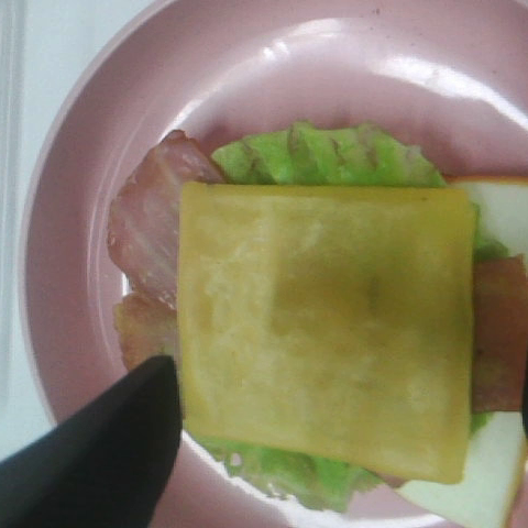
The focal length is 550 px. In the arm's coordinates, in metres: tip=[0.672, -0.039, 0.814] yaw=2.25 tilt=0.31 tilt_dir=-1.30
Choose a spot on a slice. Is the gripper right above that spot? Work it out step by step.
Slice: at (327, 307)
Where the gripper would land: (367, 340)
Error right in the picture ≈ -0.012 m
Error up in the picture ≈ 0.008 m
Picture right, in the arm's axes = (cos(yaw), sin(yaw)) = (cos(2.25), sin(2.25)) = (-0.628, 0.778)
Picture up, in the arm's axes = (-sin(yaw), cos(yaw)) = (-0.778, -0.628)
Move = error right × picture right + error up × picture up = -0.012 × (-0.628, 0.778) + 0.008 × (-0.778, -0.628) = (0.001, -0.014) m
Goal = tip + move = (0.672, -0.039) + (0.001, -0.014) = (0.673, -0.053) m
Length of the move = √(0.001² + (-0.014)²) = 0.014 m
Lined up (within 0.02 m)? 0.014 < 0.02, so yes
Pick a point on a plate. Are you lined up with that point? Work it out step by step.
Plate: at (496, 85)
Where the gripper would land: (367, 340)
Error right in the picture ≈ 0.028 m
Error up in the picture ≈ 0.066 m
Picture right, in the arm's axes = (cos(yaw), sin(yaw)) = (cos(2.25), sin(2.25)) = (-0.628, 0.778)
Picture up, in the arm's axes = (-sin(yaw), cos(yaw)) = (-0.778, -0.628)
Move = error right × picture right + error up × picture up = 0.028 × (-0.628, 0.778) + 0.066 × (-0.778, -0.628) = (-0.069, -0.020) m
Goal = tip + move = (0.672, -0.039) + (-0.069, -0.020) = (0.603, -0.059) m
Length of the move = √((-0.069)² + (-0.020)²) = 0.072 m
Lined up (within 0.02 m)? 0.072 ≥ 0.02, so no
